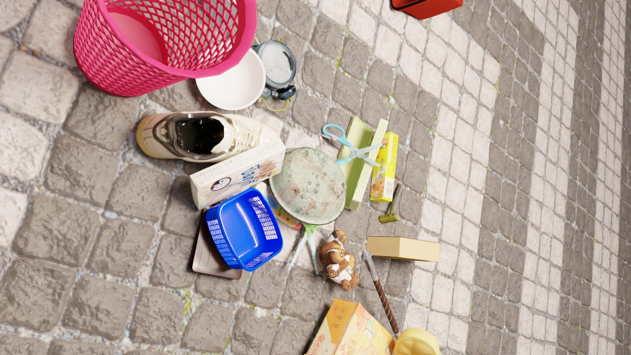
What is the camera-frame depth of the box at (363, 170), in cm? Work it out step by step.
Opposite edges: (380, 118), (349, 209)
True size across the line of sight ≈ 19.4 cm
Apparent size = √((380 − 349)² + (209 − 118)²) = 96 px
Focal length ≈ 450 px
Depth = focal length × true size / apparent size = 450 × 19.4 / 96 = 90.9 cm
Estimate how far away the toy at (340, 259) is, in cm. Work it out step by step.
Opposite edges: (329, 235), (349, 290)
True size across the line of sight ≈ 10.9 cm
Apparent size = √((349 − 329)² + (290 − 235)²) = 59 px
Depth = focal length × true size / apparent size = 450 × 10.9 / 59 = 83.1 cm
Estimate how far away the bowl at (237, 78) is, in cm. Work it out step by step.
Opposite edges: (203, 97), (263, 63)
True size across the line of sight ≈ 11.2 cm
Apparent size = √((263 − 203)² + (97 − 63)²) = 69 px
Depth = focal length × true size / apparent size = 450 × 11.2 / 69 = 73.0 cm
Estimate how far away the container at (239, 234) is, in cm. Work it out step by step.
Opposite edges: (227, 198), (261, 266)
True size across the line of sight ≈ 11.8 cm
Apparent size = √((261 − 227)² + (266 − 198)²) = 76 px
Depth = focal length × true size / apparent size = 450 × 11.8 / 76 = 69.9 cm
